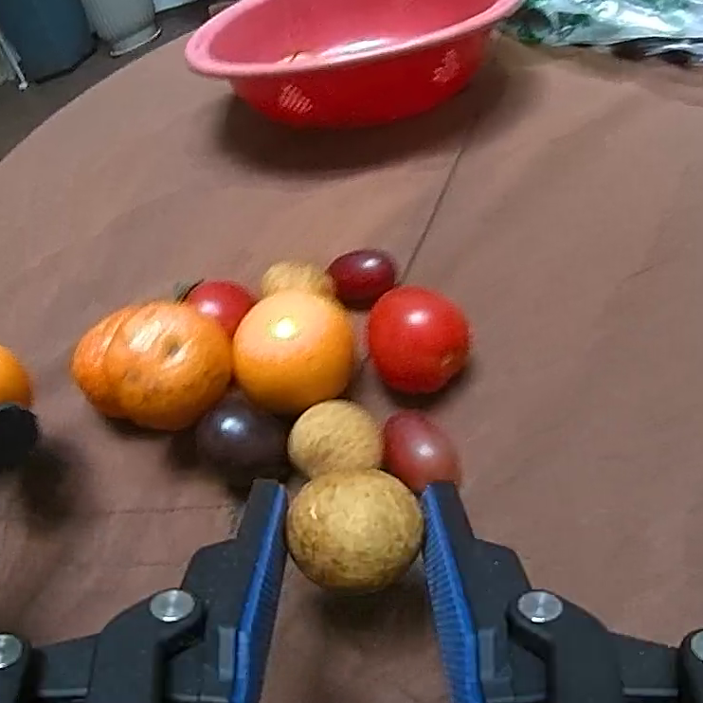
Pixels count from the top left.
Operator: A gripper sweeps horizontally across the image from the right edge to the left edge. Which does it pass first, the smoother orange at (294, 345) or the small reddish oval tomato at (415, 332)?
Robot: the small reddish oval tomato
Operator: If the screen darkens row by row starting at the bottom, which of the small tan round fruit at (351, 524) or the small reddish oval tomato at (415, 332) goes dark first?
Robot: the small tan round fruit
